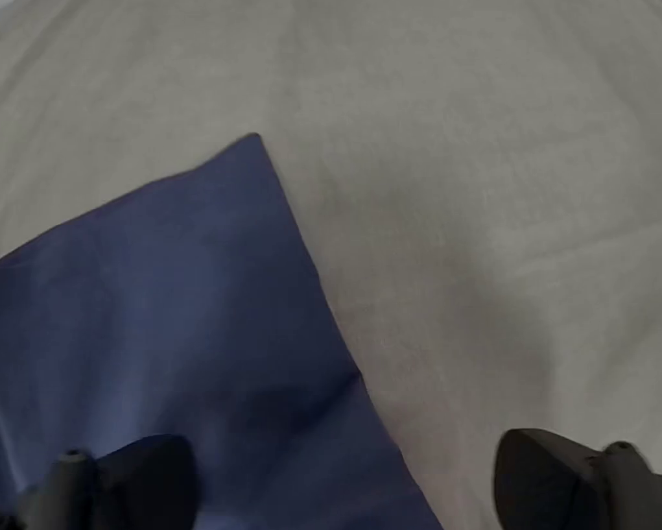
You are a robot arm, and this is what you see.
<question>Camera-to-spot at pixel (x=264, y=164) range in inches?</question>
<answer>I'd estimate 6.1 inches.</answer>
<question>What's the distance from my viewpoint to the blue sleeve at pixel (x=166, y=307) in inches?</question>
<answer>Approximately 5.1 inches.</answer>
<question>Estimate the camera's range to the spot at pixel (x=55, y=300). Use inches.</question>
<answer>Roughly 5.3 inches.</answer>
<question>Looking at this photo, what's the depth of the spot at pixel (x=288, y=50) in inches?</question>
<answer>Depth: 7.7 inches.</answer>
<question>Which one is more distant from the lens: the spot at pixel (x=212, y=468) or the spot at pixel (x=530, y=205)?</question>
<answer>the spot at pixel (x=530, y=205)</answer>
